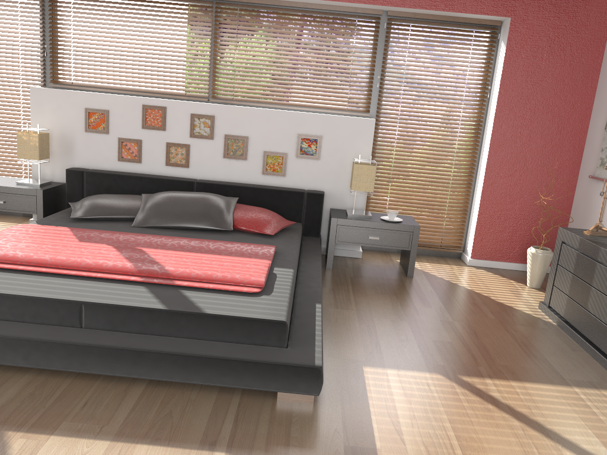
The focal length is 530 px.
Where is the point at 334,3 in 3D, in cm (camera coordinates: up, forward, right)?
(185, 434, 25)

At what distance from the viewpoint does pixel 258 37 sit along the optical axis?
178 inches

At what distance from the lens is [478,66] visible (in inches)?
178

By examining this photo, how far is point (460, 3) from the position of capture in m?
4.24

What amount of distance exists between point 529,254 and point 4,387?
3.66m

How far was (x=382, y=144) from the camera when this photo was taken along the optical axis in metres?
4.69

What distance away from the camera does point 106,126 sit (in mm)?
4434

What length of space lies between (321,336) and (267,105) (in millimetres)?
2686

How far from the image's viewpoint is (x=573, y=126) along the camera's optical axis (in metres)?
4.43

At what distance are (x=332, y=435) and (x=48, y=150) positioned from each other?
3.51 m

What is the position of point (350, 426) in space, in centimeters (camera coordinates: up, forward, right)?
(-81, 213, 19)

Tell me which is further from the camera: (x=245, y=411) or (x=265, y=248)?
(x=265, y=248)

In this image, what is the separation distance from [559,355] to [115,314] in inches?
94.7

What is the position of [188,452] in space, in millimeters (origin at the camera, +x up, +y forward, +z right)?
(-808, 1883, -411)

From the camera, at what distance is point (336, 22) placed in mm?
4485

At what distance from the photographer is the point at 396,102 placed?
459 cm

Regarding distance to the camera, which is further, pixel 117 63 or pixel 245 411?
pixel 117 63

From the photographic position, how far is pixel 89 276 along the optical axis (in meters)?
2.62

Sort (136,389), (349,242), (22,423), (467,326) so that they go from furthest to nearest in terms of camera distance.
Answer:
1. (349,242)
2. (467,326)
3. (136,389)
4. (22,423)

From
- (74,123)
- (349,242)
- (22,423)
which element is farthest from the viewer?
(74,123)

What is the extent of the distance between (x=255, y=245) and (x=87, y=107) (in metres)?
2.16

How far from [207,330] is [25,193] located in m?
2.62

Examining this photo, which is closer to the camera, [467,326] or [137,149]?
[467,326]
